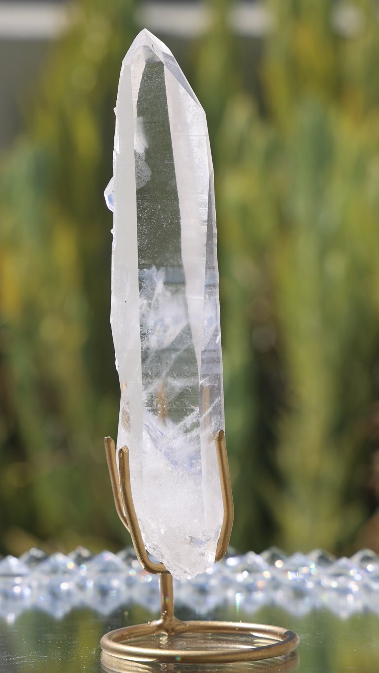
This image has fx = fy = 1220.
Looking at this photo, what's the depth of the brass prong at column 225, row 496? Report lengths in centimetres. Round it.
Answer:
33 cm
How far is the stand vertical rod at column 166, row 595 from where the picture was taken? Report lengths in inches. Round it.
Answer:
14 in
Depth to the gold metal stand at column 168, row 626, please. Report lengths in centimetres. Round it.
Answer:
35 cm
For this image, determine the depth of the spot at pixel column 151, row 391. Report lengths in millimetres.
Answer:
334 mm
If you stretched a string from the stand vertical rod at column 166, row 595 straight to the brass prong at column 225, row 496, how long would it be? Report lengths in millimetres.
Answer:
38 mm
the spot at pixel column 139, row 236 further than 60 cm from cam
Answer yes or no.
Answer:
No
